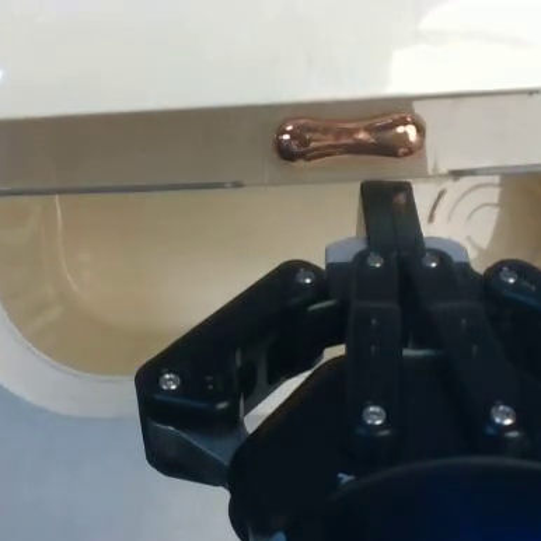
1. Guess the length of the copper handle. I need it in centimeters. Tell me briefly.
Somewhere around 4.5 centimeters.
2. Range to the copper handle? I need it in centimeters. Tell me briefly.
25.4 centimeters or so.
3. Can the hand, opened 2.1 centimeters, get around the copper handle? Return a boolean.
true
